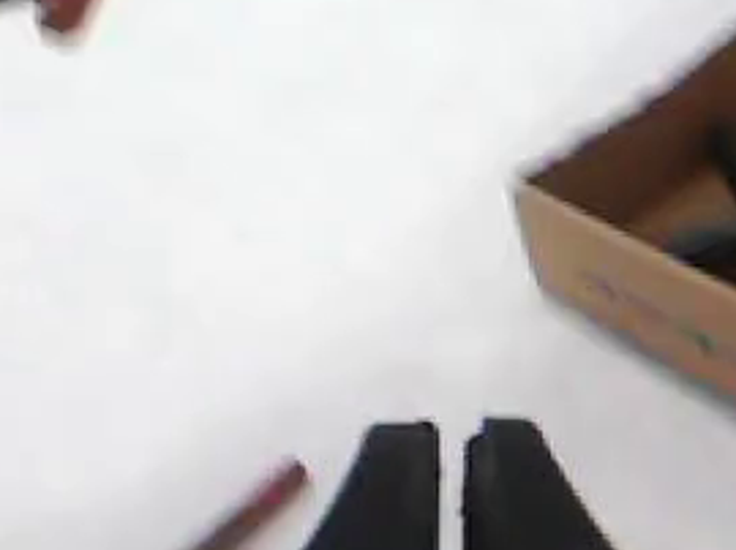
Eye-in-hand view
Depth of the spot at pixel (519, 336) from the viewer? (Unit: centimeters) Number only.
47
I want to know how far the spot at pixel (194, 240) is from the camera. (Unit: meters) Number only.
0.57
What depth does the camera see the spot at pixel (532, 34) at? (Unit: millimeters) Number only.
620
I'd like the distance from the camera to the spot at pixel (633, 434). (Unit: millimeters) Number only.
425
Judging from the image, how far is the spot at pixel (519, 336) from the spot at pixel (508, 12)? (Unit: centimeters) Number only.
23
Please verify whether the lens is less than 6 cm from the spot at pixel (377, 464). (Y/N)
N
